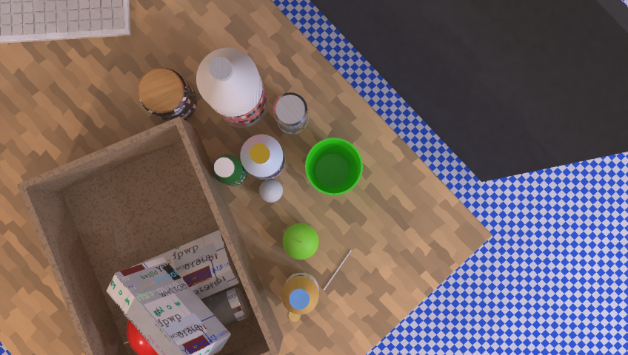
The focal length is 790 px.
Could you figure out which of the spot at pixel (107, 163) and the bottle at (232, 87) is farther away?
the spot at pixel (107, 163)
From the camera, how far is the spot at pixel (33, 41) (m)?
1.35 m
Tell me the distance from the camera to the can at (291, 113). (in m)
1.21 m
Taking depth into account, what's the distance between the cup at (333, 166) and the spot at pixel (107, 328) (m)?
0.45 m
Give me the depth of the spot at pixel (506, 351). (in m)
2.11 m
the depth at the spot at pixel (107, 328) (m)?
1.27 m
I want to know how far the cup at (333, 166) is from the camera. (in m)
1.34 m
